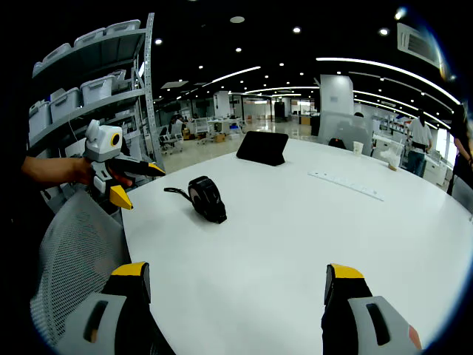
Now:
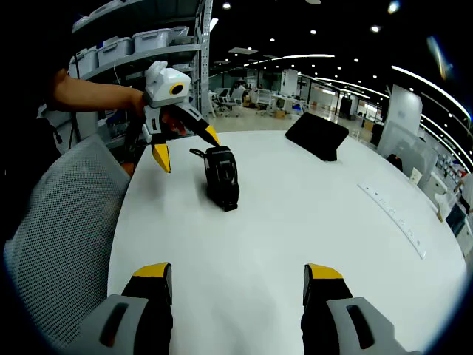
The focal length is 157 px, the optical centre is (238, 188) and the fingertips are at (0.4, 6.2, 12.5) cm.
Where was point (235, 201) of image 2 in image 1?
[224, 213]
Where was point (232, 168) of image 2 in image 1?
[216, 190]
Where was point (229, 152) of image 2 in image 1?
[208, 179]
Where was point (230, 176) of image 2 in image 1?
[216, 195]
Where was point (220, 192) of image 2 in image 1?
[213, 209]
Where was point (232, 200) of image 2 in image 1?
[222, 214]
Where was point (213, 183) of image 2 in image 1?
[205, 204]
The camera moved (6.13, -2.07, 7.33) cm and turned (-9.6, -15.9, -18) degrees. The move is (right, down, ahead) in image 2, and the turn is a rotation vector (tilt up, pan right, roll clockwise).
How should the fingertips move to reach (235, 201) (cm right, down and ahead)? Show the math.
Match in image 1: (224, 213)
Lens distortion: small
With the camera's turn undone = (224, 213) rotated by (9.6, 15.9, 18) degrees = (264, 188)
Shift in x = 264 - 235 = 29 px
Pixels from centre = 264 - 238 = 26 px
Depth = (focal length * move right - pixels from centre * move ahead) / shift = (157 * 6.13 - 26 * 7.33) / 29 = (962.41 - 190.58) / 29 = 771.83 / 29 = 26.6 cm
Right of the camera = (x - centre x) * depth / focal length = (235 - 238) * 26.6 / 157 = -0.5 cm
Down from the camera = (y - centre y) * depth / focal length = (201 - 188) * 26.6 / 157 = 2.2 cm
From the fingertips = (right, down, depth) - fingertips = (-0.5, 2.2, 26.6) - (0.4, 6.2, 12.5) = (-0.9, -4.0, 14.1) cm
Between the fingers? no
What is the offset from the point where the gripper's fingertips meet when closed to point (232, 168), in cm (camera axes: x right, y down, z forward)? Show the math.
Match in image 1: (216, 190)
Lens distortion: small
With the camera's turn undone = (216, 190) rotated by (9.6, 15.9, 18) degrees = (264, 164)
Shift in x = 264 - 232 = 32 px
Pixels from centre = 264 - 238 = 26 px
Depth = (focal length * move right - pixels from centre * move ahead) / shift = (157 * 6.13 - 26 * 7.33) / 32 = (962.41 - 190.58) / 32 = 771.83 / 32 = 24.1 cm
Right of the camera = (x - centre x) * depth / focal length = (232 - 238) * 24.1 / 157 = -0.9 cm
Down from the camera = (y - centre y) * depth / focal length = (168 - 188) * 24.1 / 157 = -3.1 cm
From the fingertips = (right, down, depth) - fingertips = (-0.9, -3.1, 24.1) - (0.4, 6.2, 12.5) = (-1.3, -9.3, 11.6) cm
Between the fingers? no
